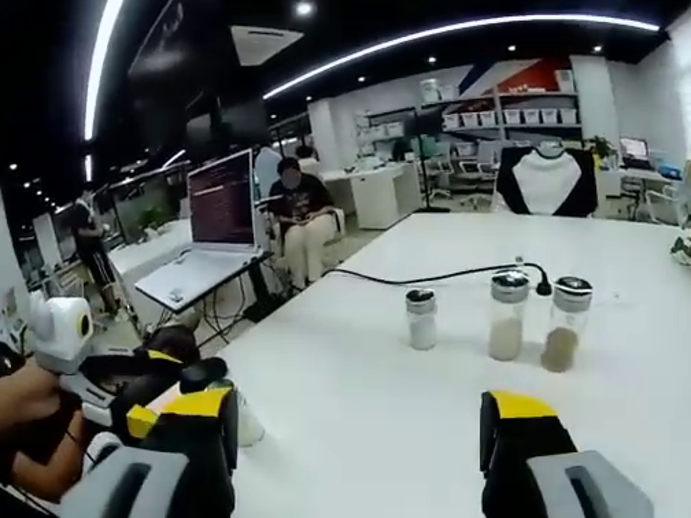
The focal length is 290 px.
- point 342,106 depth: 5464 mm
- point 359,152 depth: 5758 mm
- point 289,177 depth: 2289 mm
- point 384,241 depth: 946 mm
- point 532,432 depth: 65 mm
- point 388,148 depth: 5393 mm
